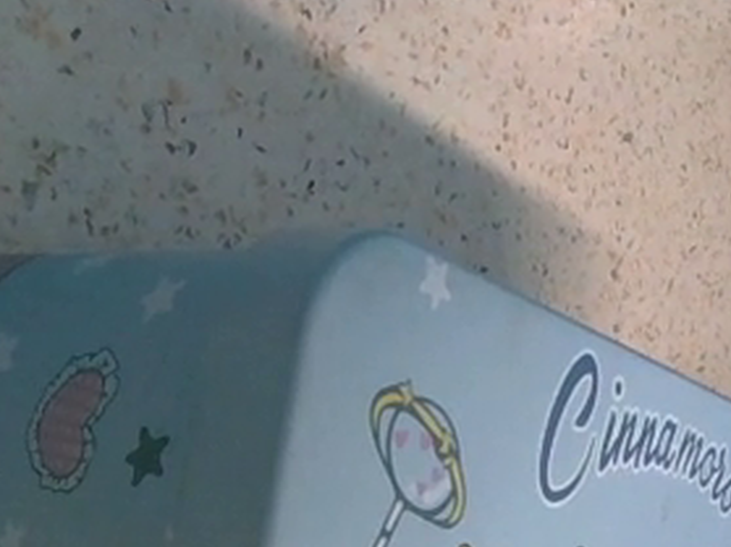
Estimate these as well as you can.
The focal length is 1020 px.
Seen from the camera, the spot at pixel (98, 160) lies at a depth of 7.0 in.
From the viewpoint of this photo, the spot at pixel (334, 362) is 4.3 in away.
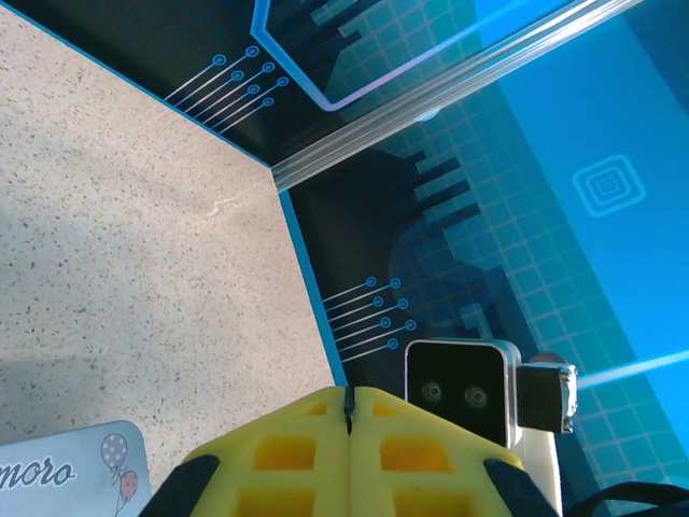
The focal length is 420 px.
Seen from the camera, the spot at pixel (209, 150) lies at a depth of 23.2 in.
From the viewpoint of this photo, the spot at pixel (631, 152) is 23.2 in away.
